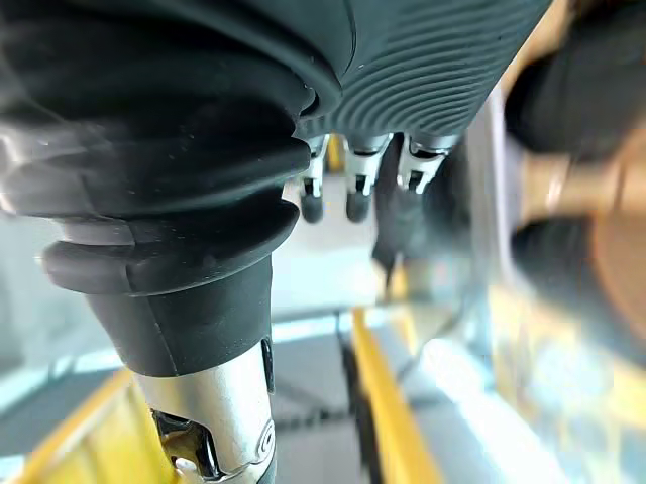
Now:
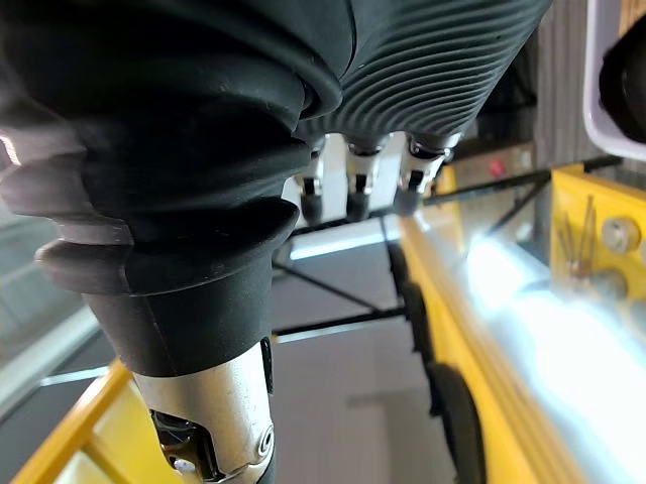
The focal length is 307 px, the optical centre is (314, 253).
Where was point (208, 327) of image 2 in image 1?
on the gripper
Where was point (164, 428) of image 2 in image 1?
on the gripper
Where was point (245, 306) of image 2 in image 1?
on the gripper
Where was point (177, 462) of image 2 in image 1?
on the gripper
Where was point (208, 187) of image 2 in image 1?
on the gripper
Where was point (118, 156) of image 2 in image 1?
on the gripper
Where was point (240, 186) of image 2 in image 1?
on the gripper
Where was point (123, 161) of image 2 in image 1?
on the gripper
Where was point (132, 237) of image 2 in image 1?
on the gripper
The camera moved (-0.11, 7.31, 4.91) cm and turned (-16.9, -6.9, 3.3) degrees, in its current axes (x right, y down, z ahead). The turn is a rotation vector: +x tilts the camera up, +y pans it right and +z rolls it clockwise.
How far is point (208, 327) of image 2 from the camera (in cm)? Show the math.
Same point in image 1: it moves with the camera, so can't triangulate
Depth by eye ≈ 8.0 cm
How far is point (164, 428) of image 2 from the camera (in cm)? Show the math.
Same point in image 1: it moves with the camera, so can't triangulate
Depth by eye ≈ 8.9 cm
